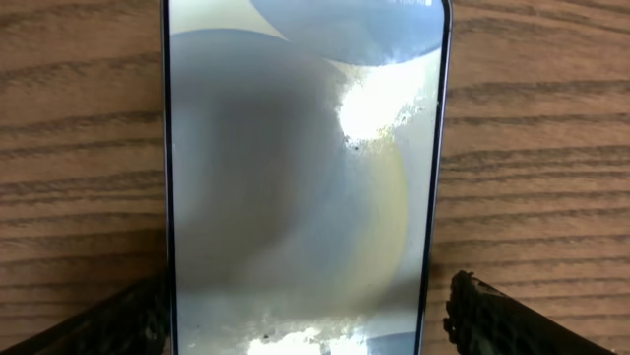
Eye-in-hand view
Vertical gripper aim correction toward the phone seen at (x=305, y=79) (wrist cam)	Up
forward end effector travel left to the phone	2.1cm
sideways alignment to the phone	0.2cm left
